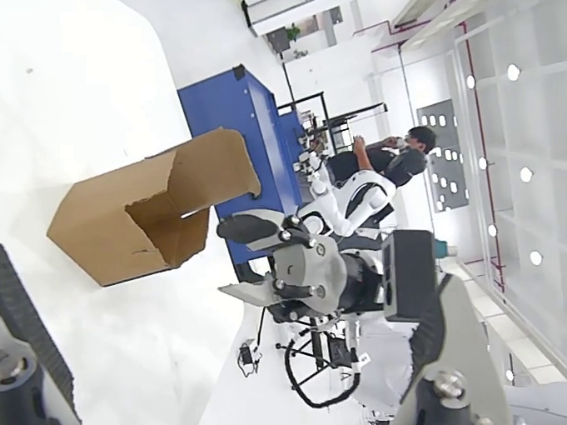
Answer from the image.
Operator: Width of the brown corrugated cardboard carton please.
Robot: It's about 0.103 m across.
Operator: Depth of the brown corrugated cardboard carton from the viewer?
Robot: Depth: 0.338 m.
Operator: The length of the brown corrugated cardboard carton is what?
Robot: Around 0.189 m long.
